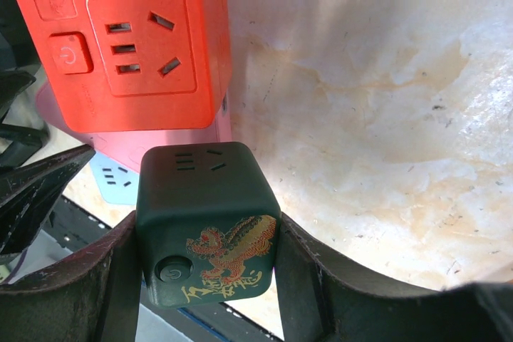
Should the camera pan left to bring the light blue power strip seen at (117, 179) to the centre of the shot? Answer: yes
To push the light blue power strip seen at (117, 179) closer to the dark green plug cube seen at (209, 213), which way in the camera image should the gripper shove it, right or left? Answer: right
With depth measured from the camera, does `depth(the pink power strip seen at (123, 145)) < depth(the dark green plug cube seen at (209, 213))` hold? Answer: no
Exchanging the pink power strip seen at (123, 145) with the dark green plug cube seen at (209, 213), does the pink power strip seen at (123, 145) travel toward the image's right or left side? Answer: right
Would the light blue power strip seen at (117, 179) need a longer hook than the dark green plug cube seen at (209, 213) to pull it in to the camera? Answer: yes
